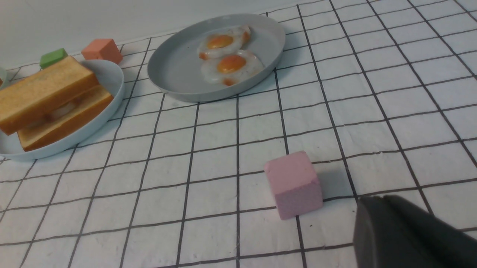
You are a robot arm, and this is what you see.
**Would tapping the toast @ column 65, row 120 from the left move it closer to the middle of the image?
A. yes B. no**
A

**A time-of-flight sensor at the camera times light round trips. Which gives the shorter round trip: the toast or the pink cube @ column 295, row 186?
A. the toast B. the pink cube**
B

**To approach the toast from the side facing the pink cube @ column 295, row 186, do I come in from the right or left, in the camera view?
A. left B. right**
B

